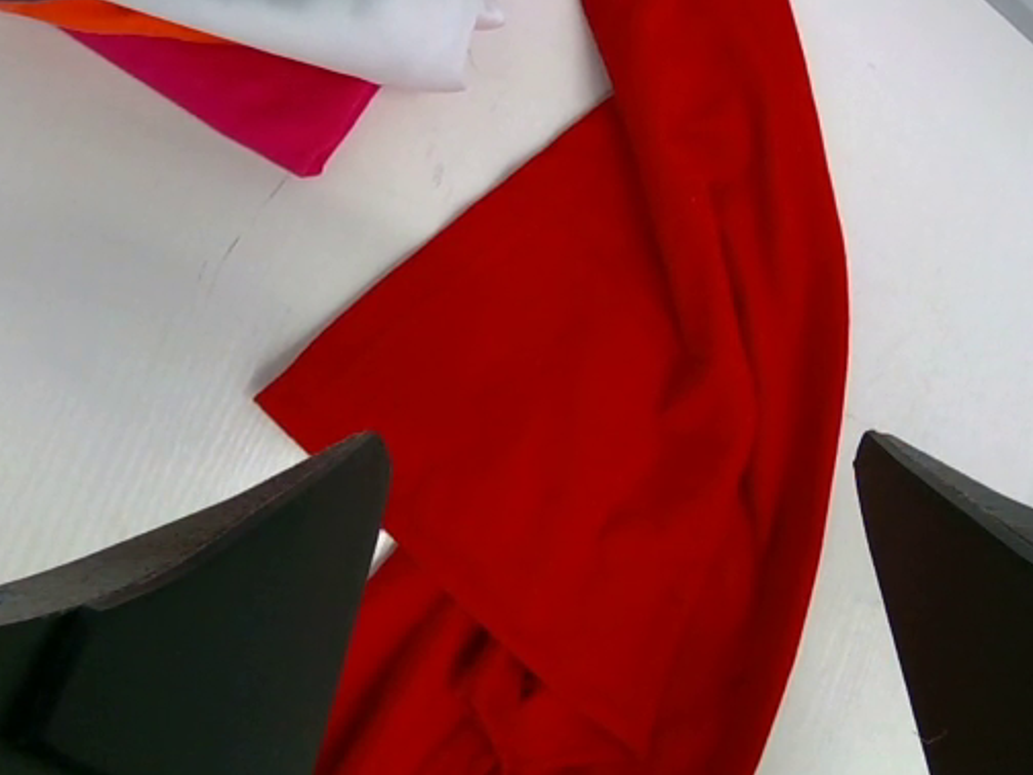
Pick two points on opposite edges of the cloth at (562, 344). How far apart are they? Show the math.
Real size ≈ 24.2 cm
Edge pixels: (312, 344), (845, 344)
Size in pixels = 845 - 312 = 533 px
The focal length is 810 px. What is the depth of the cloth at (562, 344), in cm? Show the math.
Distance from the camera = focal length * real size / size in pixels = 810 * 24.2 / 533 = 36.8 cm
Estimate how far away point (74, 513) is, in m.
0.28
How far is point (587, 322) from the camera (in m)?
0.35
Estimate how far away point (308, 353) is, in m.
0.31
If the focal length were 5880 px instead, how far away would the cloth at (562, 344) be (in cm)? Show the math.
Distance from the camera = focal length * real size / size in pixels = 5880 * 24.2 / 533 = 267.0 cm
